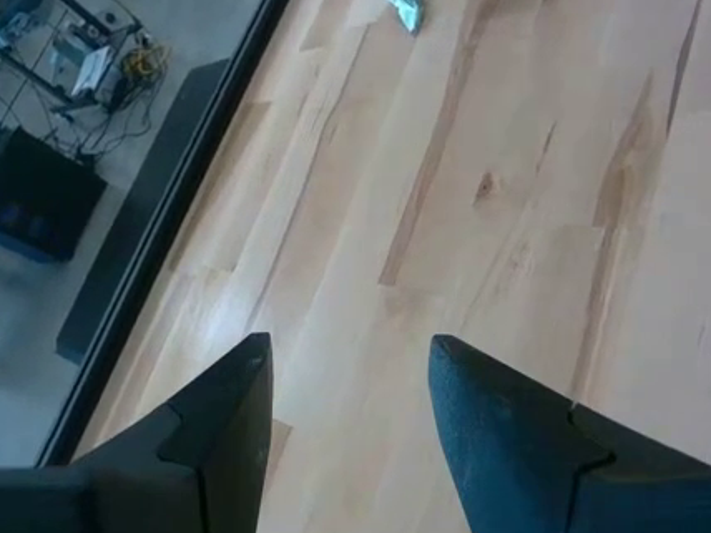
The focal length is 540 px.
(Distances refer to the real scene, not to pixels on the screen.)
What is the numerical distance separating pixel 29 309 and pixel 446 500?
282.7 centimetres

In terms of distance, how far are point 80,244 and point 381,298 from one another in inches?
101.03

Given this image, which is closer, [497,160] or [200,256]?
[497,160]

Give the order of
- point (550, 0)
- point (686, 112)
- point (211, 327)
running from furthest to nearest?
point (211, 327) > point (550, 0) > point (686, 112)

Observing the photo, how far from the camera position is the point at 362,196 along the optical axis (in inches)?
14.23

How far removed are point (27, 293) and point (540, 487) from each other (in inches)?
120.24

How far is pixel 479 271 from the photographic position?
0.29m

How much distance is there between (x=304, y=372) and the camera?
0.33 metres

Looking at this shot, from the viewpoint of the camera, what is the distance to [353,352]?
0.31 meters

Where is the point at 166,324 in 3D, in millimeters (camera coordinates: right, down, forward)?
(-152, 47, 421)

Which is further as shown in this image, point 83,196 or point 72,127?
point 72,127

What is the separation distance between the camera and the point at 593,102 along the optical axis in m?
0.30

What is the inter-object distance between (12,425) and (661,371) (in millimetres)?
2593

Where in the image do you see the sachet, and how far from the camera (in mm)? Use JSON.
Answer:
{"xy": [407, 12], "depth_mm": 401}

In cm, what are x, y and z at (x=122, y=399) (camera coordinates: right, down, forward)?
(-18.7, 10.6, 41.4)

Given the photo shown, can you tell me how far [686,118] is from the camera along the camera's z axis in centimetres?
26.6

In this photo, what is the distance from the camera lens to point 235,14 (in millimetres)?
2582

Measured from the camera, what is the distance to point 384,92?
1.296 ft
